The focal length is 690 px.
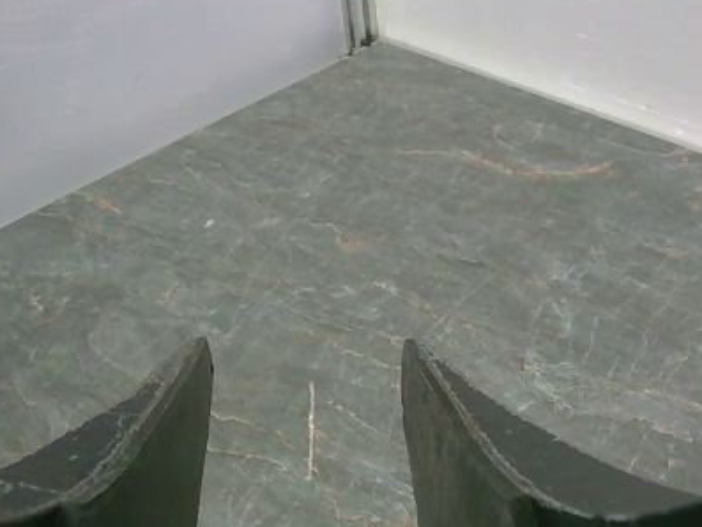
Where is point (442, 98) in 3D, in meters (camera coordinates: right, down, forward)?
(0.090, -0.162, 0.683)

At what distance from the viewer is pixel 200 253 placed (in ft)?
1.779

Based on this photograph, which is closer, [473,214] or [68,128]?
[473,214]

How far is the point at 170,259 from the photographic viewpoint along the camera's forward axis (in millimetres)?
543

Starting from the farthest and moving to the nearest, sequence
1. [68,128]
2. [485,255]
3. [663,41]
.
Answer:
1. [68,128]
2. [663,41]
3. [485,255]

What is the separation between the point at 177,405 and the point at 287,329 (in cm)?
35.9

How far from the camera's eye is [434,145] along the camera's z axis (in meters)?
0.620

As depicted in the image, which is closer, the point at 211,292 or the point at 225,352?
the point at 225,352

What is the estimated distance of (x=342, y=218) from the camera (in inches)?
21.81

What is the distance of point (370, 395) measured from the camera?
41.8cm

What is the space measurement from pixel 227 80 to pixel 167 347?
0.413 meters

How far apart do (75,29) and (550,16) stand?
45.1 cm

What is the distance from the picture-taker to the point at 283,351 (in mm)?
454

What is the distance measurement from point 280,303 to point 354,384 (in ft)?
0.306

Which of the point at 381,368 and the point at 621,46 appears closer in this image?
the point at 381,368

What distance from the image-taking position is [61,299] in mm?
521

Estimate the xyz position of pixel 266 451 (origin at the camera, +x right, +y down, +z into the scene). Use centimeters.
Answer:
(-4.9, 10.8, 39.6)

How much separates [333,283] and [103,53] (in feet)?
1.219

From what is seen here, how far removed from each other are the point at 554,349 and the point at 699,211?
17.5cm

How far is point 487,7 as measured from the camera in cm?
70.1

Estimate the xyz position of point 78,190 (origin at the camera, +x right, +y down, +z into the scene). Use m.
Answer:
(-0.257, -0.069, 0.639)

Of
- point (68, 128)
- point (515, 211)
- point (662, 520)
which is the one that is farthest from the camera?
point (68, 128)

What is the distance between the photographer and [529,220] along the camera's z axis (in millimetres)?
526
